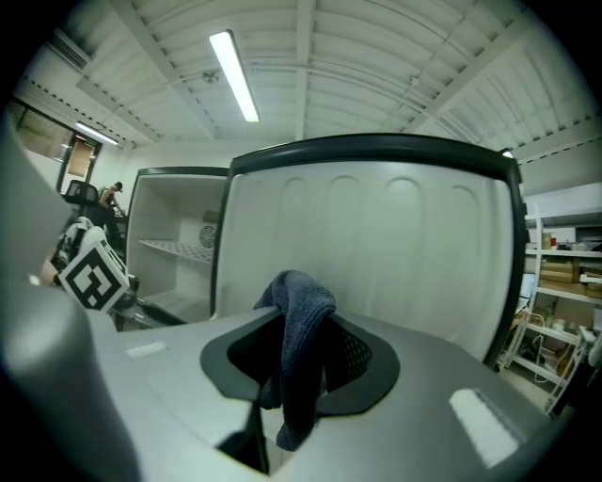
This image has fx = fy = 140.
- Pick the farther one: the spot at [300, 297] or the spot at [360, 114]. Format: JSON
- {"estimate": "spot at [360, 114]"}
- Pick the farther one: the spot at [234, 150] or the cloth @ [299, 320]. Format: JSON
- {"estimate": "spot at [234, 150]"}
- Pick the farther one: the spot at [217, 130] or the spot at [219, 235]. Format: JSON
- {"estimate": "spot at [217, 130]"}
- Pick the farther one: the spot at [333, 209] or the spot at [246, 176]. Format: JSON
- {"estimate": "spot at [246, 176]"}
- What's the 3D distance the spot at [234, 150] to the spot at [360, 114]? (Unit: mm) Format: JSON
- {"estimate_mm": 2242}
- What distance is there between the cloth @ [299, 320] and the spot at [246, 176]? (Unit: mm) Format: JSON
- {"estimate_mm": 211}
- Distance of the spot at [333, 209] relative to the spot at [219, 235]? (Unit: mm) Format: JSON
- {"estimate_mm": 187}
